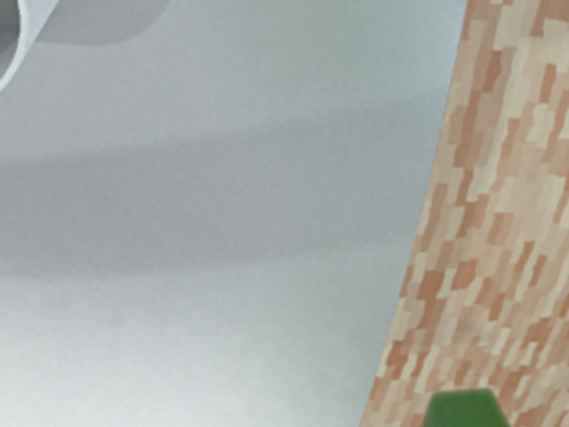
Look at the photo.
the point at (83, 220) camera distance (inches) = 16.1
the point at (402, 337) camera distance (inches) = 56.9
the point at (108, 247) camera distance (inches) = 16.6
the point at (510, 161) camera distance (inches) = 48.7
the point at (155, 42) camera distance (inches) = 14.0
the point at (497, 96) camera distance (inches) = 45.7
